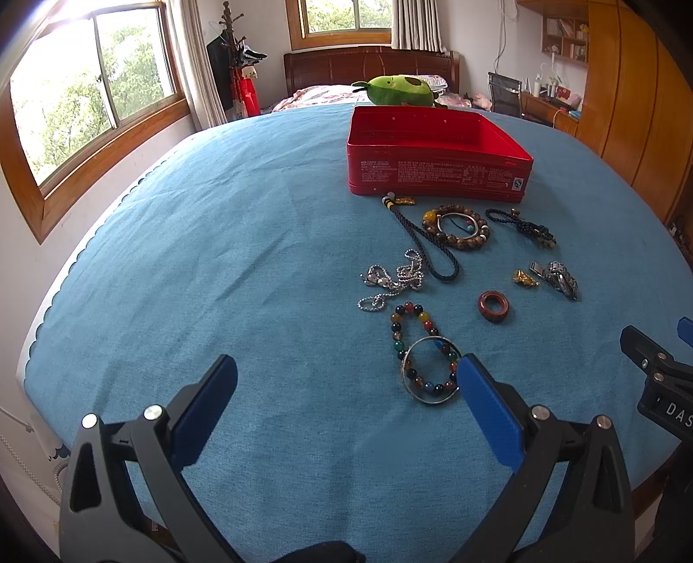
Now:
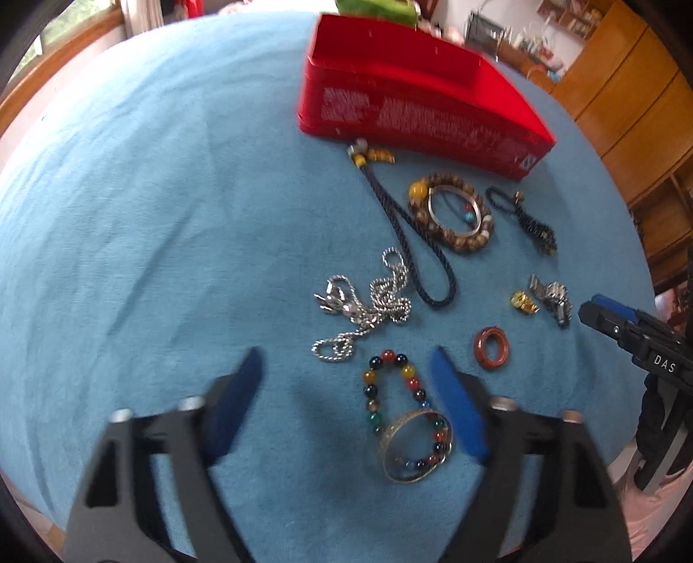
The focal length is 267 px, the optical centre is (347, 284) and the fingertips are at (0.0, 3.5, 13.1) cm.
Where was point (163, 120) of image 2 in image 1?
[256, 187]
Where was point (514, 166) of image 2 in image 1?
[508, 190]
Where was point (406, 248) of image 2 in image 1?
[422, 249]
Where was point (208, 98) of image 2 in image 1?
[286, 174]
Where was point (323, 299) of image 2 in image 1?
[366, 277]
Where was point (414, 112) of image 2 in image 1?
[420, 167]
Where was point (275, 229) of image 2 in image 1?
[337, 242]
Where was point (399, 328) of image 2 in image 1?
[418, 294]
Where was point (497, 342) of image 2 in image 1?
[498, 301]
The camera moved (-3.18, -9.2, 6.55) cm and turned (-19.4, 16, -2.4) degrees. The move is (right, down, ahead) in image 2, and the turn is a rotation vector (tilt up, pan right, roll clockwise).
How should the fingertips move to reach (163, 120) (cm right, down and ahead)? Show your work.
Match in image 1: (256, 187)
Lens distortion: too large to triangulate
Depth ≈ 17.1 cm
Right of the camera ≈ -17.4 cm
Down from the camera ≈ -15.6 cm
Offset = (right, down, depth) − fingertips = (-17.4, -15.6, 17.1) − (0.0, 3.5, 13.1) = (-17.4, -19.1, 4.0) cm
Would closing now pinch that exact spot? no
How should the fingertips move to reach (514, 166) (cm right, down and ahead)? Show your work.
Match in image 1: (508, 190)
Lens distortion: large, but it mostly cancels out here
With the camera's turn undone = (508, 190) rotated by (19.4, -16, 2.4) degrees = (444, 98)
Disparity in x = 444 − 514 = -70 px
Pixels from centre = 444 − 347 = 97 px
Depth = (focal length × move right − pixels from centre × move ahead) / disparity = (267 × (-3.18) − 97 × 6.55) / (-70) = (-849.06 − 635.35) / (-70) = -1484.41 / (-70) = 21.2 cm
Right of the camera ≈ 17.0 cm
Down from the camera ≈ -12.0 cm
Offset = (right, down, depth) − fingertips = (17.0, -12.0, 21.2) − (0.0, 3.5, 13.1) = (17.0, -15.5, 8.1) cm
Would closing now pinch that exact spot? no
